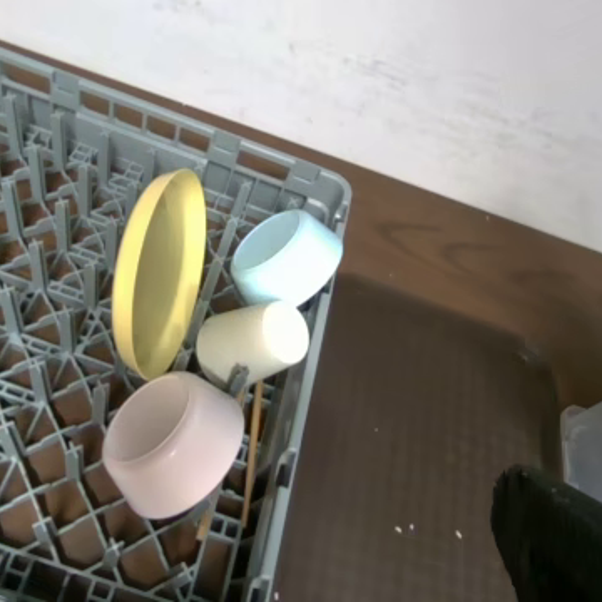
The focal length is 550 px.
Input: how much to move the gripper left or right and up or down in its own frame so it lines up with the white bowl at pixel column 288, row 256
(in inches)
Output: Right 2.0 in, down 4.4 in
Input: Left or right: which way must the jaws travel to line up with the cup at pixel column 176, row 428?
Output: Left
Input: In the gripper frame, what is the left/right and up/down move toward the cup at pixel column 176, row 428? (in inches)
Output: Left 1.6 in, down 7.3 in
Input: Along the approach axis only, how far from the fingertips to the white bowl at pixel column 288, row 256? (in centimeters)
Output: 40.1 cm
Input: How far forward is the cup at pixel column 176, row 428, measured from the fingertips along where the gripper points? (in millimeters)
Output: 245 mm
